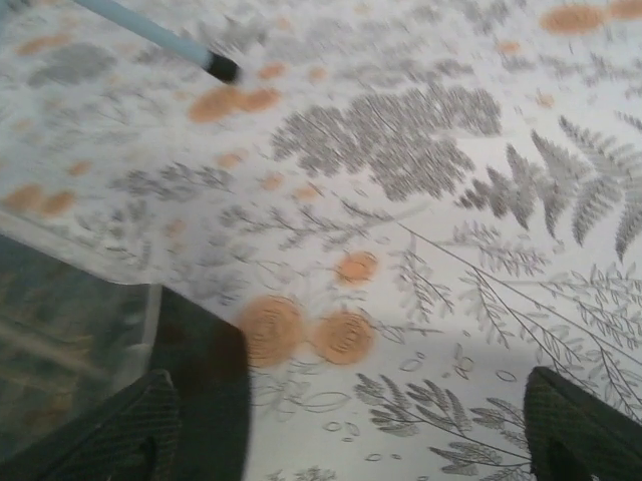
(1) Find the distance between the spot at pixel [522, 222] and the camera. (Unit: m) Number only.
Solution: 0.213
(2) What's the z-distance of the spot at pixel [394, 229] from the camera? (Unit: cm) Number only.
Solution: 23.3
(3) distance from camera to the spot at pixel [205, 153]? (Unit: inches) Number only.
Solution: 12.7
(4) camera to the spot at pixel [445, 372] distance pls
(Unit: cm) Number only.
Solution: 18.0
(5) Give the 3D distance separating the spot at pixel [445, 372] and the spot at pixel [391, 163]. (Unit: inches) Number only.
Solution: 5.2
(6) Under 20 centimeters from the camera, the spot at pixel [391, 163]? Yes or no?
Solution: No.
